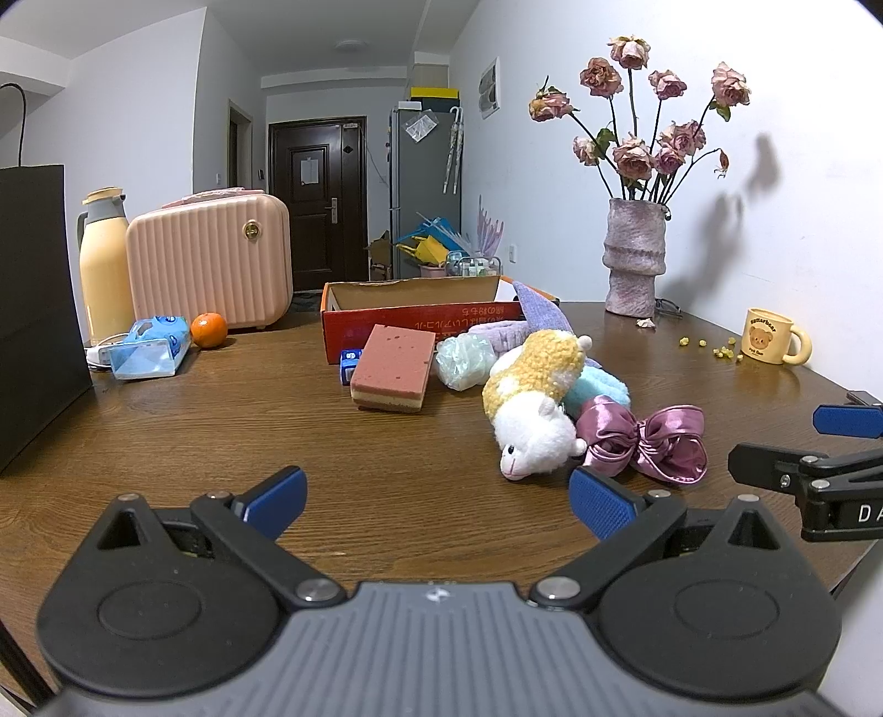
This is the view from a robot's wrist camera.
(1) If I'm looking through this camera, how far away is the yellow-and-white plush toy? Tell me briefly.
Solution: Close to 328 mm.
(2) How wide is the pink sponge block, for grasping purposes? Tell me briefly.
Solution: It's about 72 mm across.
(3) Can you tell me whether the pink suitcase or the pink sponge block is closer to the camera? Tell me briefly.
Solution: It's the pink sponge block.
